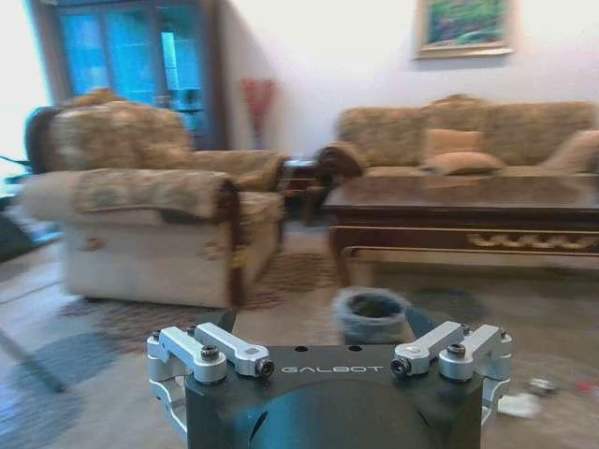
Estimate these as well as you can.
What is the depth value of the point at [533, 292]?
Answer:
1.89m
Give the depth of the point at [195, 291] relative to the camera.
Answer:
1.70m
Which is nearest the camera out of the point at [501, 22] and the point at [294, 312]?
Answer:
the point at [294, 312]
How far back from the lens is the point at [249, 283]?
Answer:
1.97m
Let me know the depth of the point at [364, 21].
Answer:
3.37m
depth of the point at [558, 381]
Answer:
1.26m
